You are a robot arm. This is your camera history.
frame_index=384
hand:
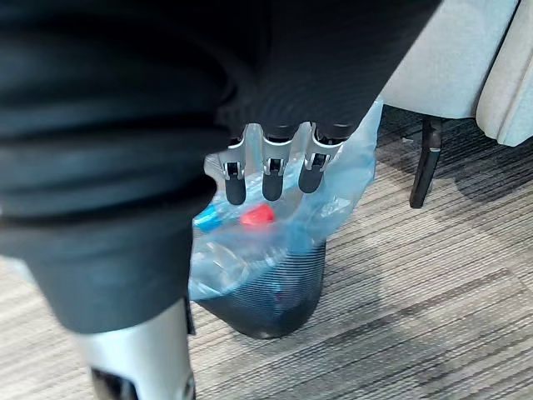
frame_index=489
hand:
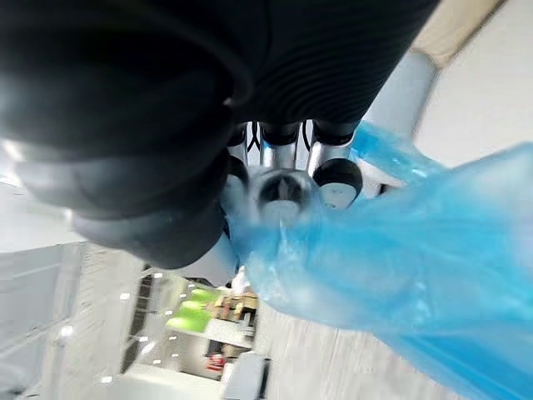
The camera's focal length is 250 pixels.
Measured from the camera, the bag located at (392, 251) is eleven centimetres away.
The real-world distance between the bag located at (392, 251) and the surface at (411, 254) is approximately one centimetre.
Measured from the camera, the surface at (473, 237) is twelve centimetres away.
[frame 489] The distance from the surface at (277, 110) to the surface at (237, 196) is four centimetres.
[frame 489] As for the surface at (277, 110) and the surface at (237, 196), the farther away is the surface at (237, 196).
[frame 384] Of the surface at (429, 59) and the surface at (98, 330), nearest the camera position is the surface at (98, 330).
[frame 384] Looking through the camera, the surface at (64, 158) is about four centimetres away.
